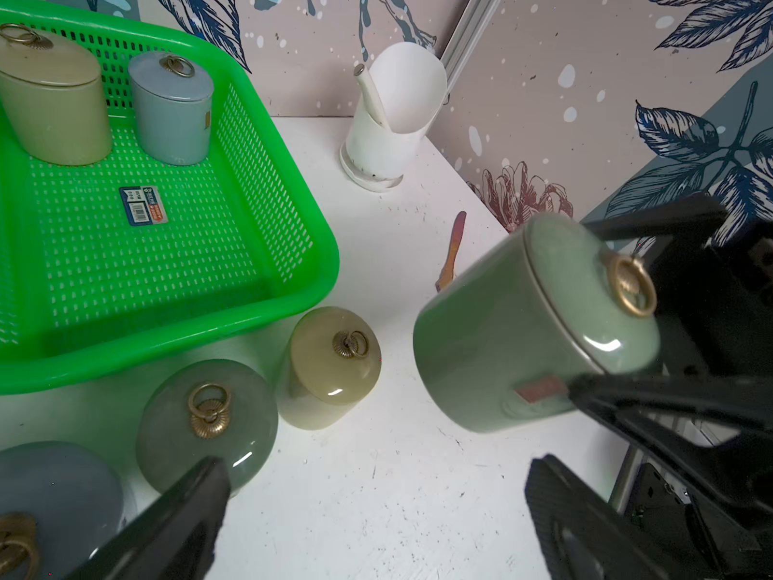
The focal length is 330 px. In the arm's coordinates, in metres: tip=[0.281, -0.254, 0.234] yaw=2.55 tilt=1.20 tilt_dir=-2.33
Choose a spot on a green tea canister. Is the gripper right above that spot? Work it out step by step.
Green tea canister: at (499, 340)
Going straight down, the gripper lands at: (262, 532)
Offset right in the image ~ 0.048 m
Offset up in the image ~ 0.045 m
Image right, in the arm's axes = (cos(yaw), sin(yaw)) = (cos(2.55), sin(2.55)) = (-0.830, 0.558)
Image up, in the arm's axes = (-sin(yaw), cos(yaw)) = (-0.558, -0.830)
Move = offset right * image right + offset up * image up = 0.048 * (-0.830, 0.558) + 0.045 * (-0.558, -0.830) = (-0.065, -0.011) m
New position = tip + move = (0.281, -0.254) + (-0.065, -0.011) = (0.216, -0.265) m
Length of the move = sqrt((-0.065)**2 + (-0.011)**2) = 0.066 m
Lined up (within 0.02 m)? 0.066 >= 0.02, so no
